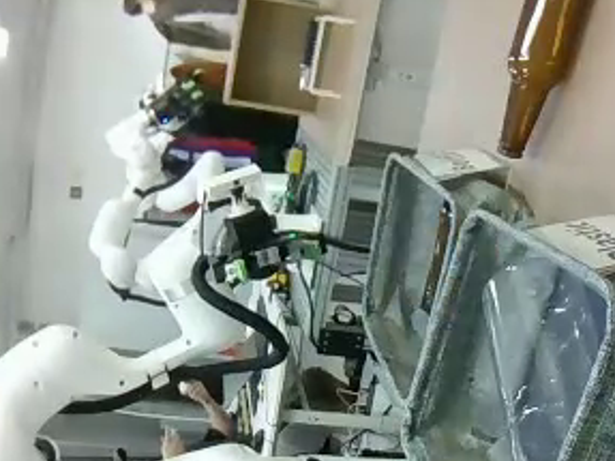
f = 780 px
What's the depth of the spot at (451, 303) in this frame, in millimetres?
676 mm
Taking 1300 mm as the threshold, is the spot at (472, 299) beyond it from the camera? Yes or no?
No
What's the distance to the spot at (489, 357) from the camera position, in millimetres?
683 mm
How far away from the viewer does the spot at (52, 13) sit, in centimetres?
517.6 cm
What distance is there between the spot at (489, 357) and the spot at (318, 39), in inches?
84.9 in
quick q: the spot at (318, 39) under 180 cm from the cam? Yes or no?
No
